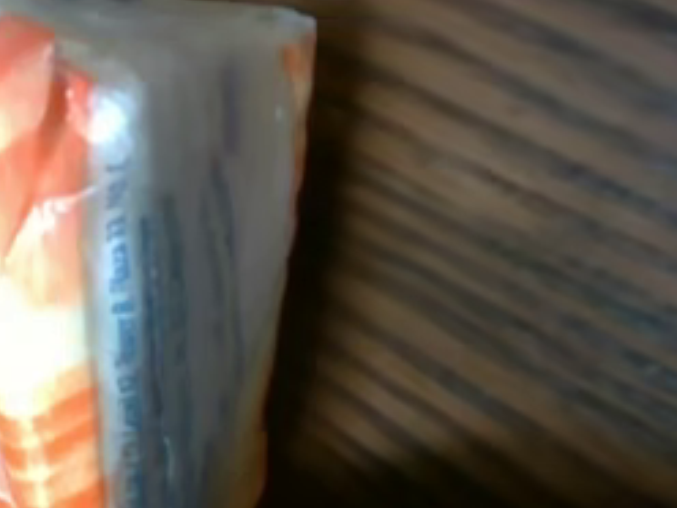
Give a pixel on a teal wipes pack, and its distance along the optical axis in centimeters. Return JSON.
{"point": null, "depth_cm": null}
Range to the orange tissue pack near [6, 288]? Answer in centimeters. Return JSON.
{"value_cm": 6.0}
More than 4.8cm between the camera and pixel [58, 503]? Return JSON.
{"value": true}
